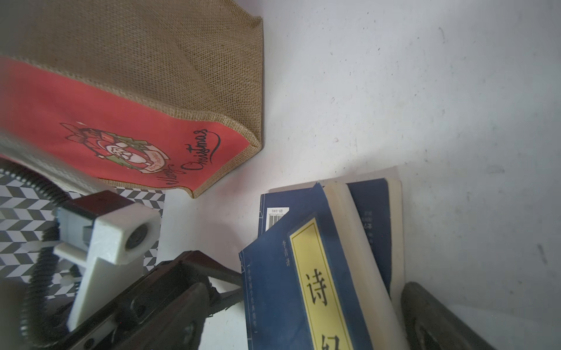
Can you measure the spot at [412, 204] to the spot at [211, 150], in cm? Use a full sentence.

The real-world distance between the spot at [412, 204] and the spot at [211, 150] is approximately 20.0 cm.

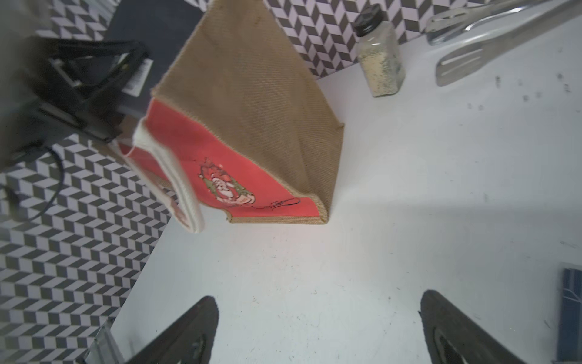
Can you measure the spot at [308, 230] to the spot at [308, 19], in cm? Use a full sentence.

The real-world distance between the spot at [308, 230] and the spot at [308, 19] is approximately 43.7 cm.

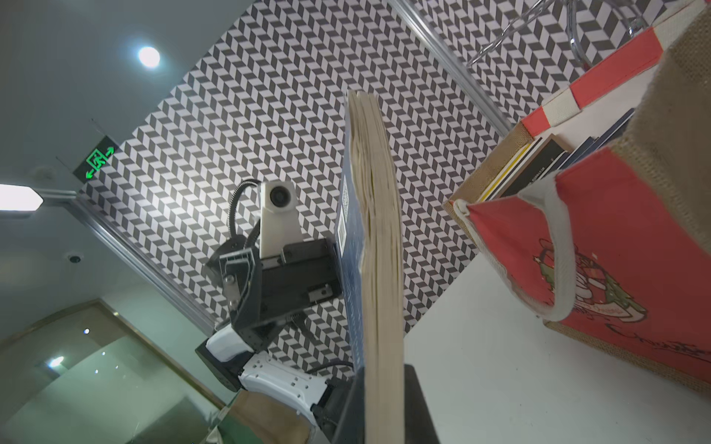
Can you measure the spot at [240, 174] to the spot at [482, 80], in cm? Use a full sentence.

The real-world distance between the spot at [240, 174] and the spot at [482, 80] is approximately 74.6 cm.

